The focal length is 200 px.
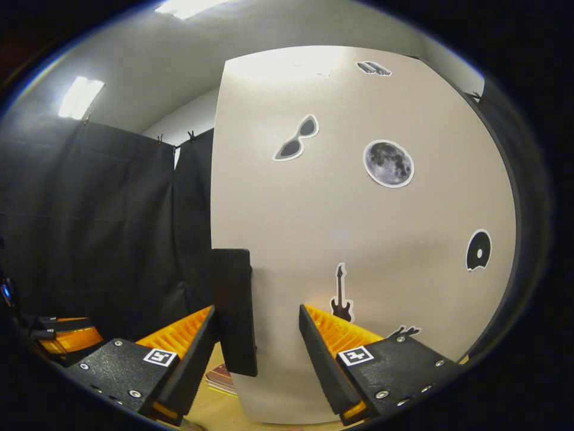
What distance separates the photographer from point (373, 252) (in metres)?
0.13

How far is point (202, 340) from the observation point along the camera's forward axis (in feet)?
0.28

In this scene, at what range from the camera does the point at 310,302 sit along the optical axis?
0.453 feet

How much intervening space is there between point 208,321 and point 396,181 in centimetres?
18.0

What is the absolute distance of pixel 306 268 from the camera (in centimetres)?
14.4

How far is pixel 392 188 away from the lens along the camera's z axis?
0.13 meters

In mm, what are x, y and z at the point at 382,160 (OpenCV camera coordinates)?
(79, -51, 138)

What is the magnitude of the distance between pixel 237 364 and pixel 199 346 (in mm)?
72

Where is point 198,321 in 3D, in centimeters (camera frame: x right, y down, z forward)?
(-5.8, 8.4, 10.4)

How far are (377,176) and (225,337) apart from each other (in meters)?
0.19

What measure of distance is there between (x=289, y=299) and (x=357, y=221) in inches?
3.49

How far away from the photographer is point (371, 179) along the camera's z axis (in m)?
0.14

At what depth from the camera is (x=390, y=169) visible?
13.5cm

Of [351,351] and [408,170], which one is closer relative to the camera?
[351,351]

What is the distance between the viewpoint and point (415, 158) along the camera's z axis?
12.6 cm

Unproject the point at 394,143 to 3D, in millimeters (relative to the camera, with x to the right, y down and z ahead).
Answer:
(93, -68, 134)

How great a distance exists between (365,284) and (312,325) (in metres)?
0.05

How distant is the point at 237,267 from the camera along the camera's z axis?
124 mm

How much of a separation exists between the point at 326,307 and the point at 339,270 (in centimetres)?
3.5

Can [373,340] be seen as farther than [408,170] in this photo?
No
